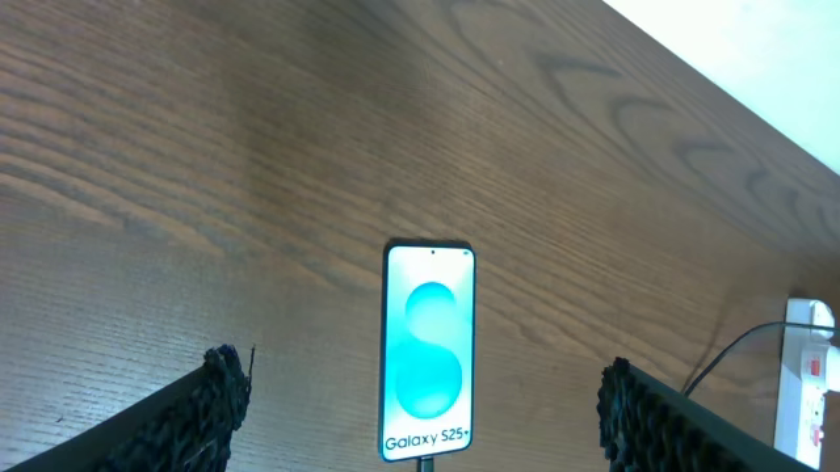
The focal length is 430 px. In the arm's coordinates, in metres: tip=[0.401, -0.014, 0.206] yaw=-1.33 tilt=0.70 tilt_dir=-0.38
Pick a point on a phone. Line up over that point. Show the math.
Phone: pixel (427, 355)
Spot straight below the gripper: (282, 313)
Offset right in the image ≈ 0.104 m
Offset up in the image ≈ -0.034 m
Image right, in the arm's axes = (cos(yaw), sin(yaw)) = (cos(-1.33), sin(-1.33)) = (0.238, -0.971)
Image up, in the arm's axes = (-sin(yaw), cos(yaw)) = (0.971, 0.238)
Move = offset right * image right + offset up * image up = 0.104 * (0.238, -0.971) + (-0.034) * (0.971, 0.238) = (-0.008, -0.109) m
Goal = tip + move = (0.401, -0.014) + (-0.008, -0.109) = (0.393, -0.123) m
Length of the move = sqrt((-0.008)^2 + (-0.109)^2) = 0.109 m
Lined up before moving (within 0.02 m)? 0.109 >= 0.02, so no
